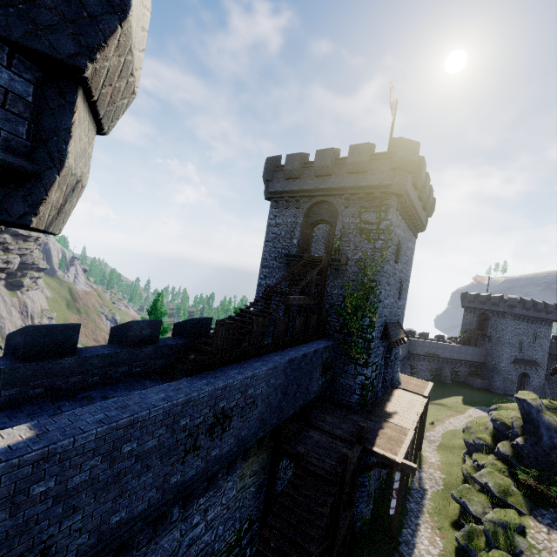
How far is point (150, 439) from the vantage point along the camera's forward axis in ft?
20.9

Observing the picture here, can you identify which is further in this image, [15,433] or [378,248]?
[378,248]

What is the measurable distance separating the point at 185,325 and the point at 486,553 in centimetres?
1885

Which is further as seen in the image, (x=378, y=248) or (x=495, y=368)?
(x=495, y=368)

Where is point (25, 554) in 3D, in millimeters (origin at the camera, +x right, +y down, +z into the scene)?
(-4096, 4476, 4512)

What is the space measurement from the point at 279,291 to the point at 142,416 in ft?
33.1

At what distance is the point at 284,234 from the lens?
22.0 meters

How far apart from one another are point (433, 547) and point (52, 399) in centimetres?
2029

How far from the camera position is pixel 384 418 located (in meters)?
17.4

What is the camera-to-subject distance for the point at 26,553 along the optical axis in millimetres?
4520

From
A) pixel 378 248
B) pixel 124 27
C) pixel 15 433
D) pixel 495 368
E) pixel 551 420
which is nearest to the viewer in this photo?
pixel 124 27

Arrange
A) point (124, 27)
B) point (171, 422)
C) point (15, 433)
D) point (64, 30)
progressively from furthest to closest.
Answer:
point (171, 422) → point (15, 433) → point (124, 27) → point (64, 30)

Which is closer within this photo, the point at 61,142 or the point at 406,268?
the point at 61,142

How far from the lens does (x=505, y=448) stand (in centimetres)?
2002

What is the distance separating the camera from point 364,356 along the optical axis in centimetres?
1761

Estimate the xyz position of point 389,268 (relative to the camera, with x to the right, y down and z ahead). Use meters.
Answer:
(7.44, -0.67, 18.67)

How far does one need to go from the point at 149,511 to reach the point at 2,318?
84.7 m

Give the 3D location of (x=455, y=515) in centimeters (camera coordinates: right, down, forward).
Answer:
(1130, 1513, 1777)

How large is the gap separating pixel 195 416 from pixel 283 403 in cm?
566

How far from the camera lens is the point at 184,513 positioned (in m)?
8.44

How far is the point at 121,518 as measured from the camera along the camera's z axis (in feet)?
19.6

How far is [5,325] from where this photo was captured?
6494 cm

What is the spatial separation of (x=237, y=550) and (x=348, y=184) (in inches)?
794
